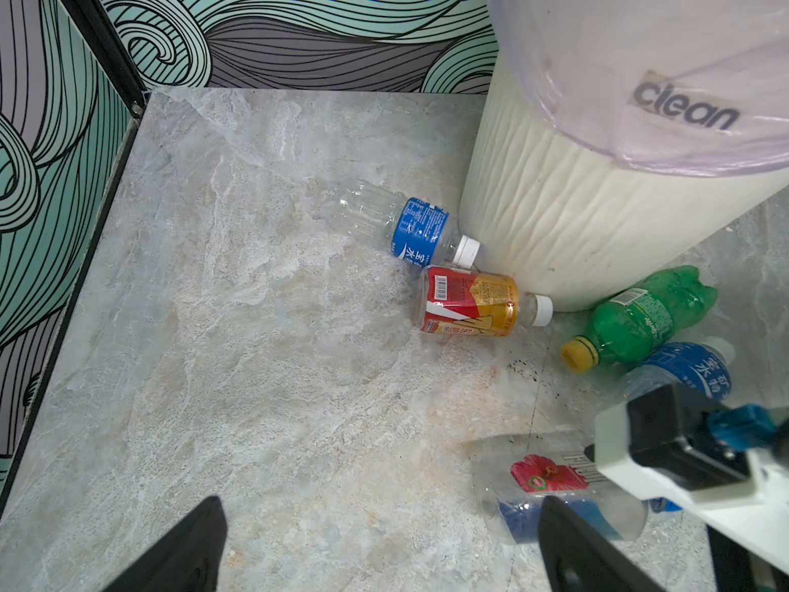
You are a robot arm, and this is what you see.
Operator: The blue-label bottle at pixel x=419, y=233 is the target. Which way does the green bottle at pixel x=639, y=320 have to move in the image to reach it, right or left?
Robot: left
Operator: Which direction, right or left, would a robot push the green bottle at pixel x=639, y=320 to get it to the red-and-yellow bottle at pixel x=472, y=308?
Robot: left
